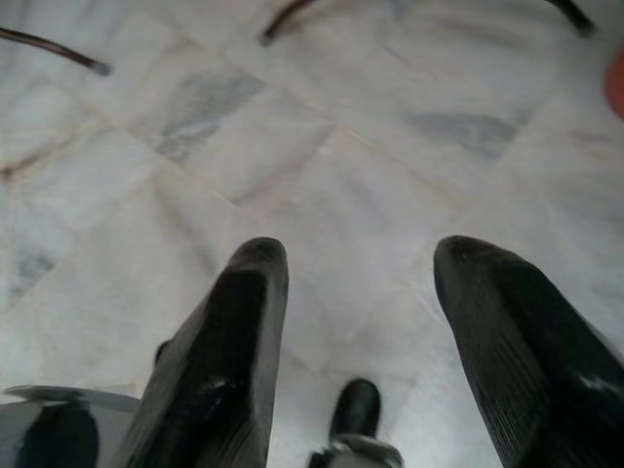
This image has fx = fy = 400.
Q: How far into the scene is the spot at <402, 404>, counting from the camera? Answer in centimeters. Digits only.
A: 60.9
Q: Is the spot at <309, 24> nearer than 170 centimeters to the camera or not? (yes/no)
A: Yes.
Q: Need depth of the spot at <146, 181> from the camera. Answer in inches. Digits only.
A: 32.3
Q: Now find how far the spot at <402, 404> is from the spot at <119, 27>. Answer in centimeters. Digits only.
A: 101.7
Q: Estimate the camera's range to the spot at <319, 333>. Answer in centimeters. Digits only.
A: 66.1
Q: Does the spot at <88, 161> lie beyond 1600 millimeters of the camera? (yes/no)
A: No.
